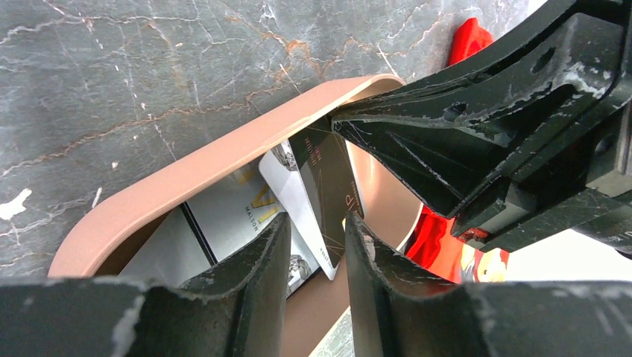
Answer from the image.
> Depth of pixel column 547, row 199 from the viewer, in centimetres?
~10.4 cm
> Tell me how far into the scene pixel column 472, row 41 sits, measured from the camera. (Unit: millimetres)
~307 mm
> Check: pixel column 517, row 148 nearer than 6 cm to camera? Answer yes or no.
No
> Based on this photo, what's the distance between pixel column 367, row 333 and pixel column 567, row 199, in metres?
~0.070 m
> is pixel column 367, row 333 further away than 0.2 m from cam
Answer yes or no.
No
